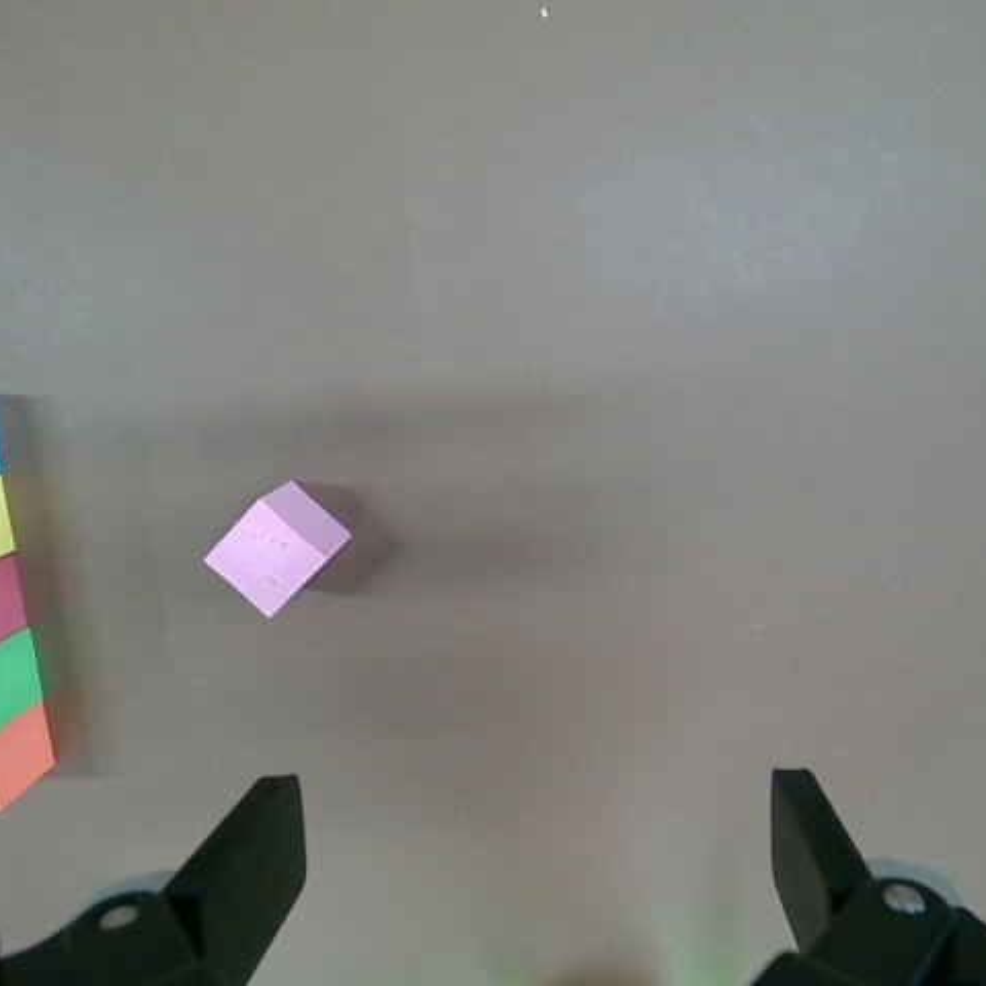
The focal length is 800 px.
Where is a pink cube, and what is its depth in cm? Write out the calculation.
Location: (282, 543)
Opposite edges: (236, 589), (317, 505)
Size in pixels = √((317 - 236)² + (589 - 505)²) = 117 px
Actual size ≈ 8.0 cm
Distance from the camera = focal length · actual size / size in pixels = 800 · 8.0 / 117 = 54.7 cm
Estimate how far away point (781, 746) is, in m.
0.633
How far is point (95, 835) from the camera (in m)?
0.661
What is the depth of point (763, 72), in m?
0.518
